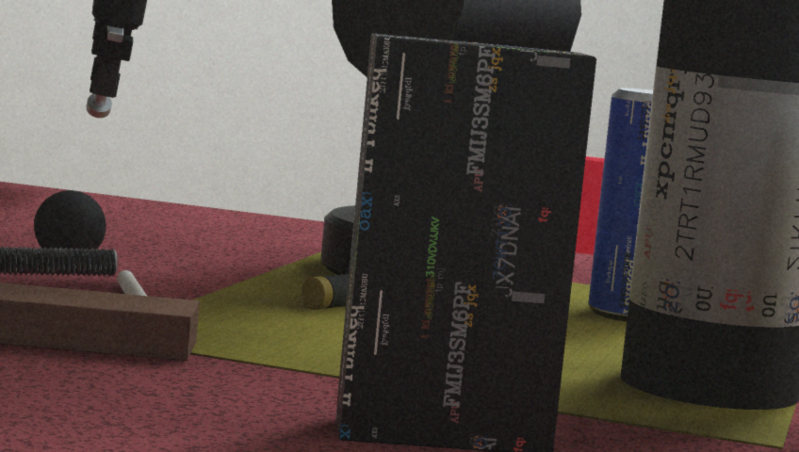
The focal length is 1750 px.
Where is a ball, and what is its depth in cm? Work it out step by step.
Position in the image: (70, 221)
Endpoints: (34, 219), (105, 219)
Size in pixels = 105 - 34 = 71 px
Real size ≈ 4.1 cm
Distance from the camera = focal length × real size / size in pixels = 1750 × 4.1 / 71 = 101.1 cm
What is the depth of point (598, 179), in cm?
302.4
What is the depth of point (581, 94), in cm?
69.2
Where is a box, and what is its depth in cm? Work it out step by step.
Position in the image: (464, 244)
Endpoints: (353, 236), (574, 256)
Size in pixels = √((574 - 353)² + (256 - 236)²) = 222 px
Real size ≈ 8.9 cm
Distance from the camera = focal length × real size / size in pixels = 1750 × 8.9 / 222 = 70.2 cm
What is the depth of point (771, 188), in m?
0.812
